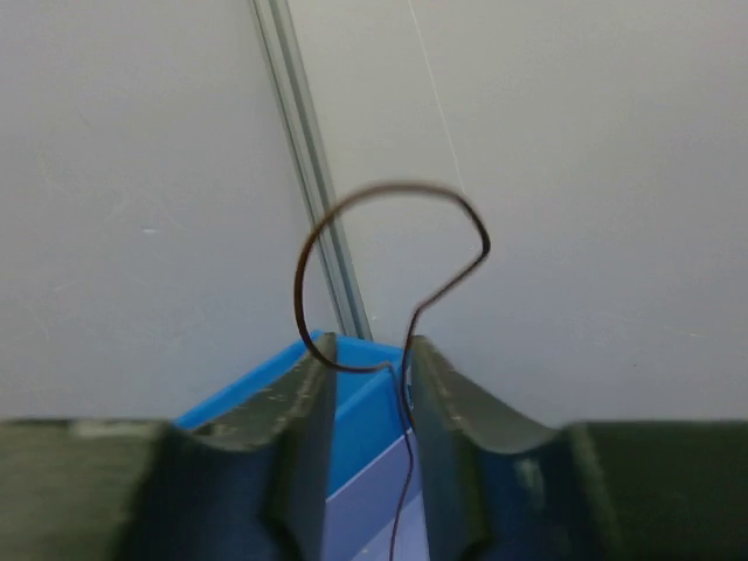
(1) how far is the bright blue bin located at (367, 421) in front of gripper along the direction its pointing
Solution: 0.088 m.
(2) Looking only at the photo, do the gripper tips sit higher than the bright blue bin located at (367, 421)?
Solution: Yes.
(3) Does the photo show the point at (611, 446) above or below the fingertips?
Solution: Below.
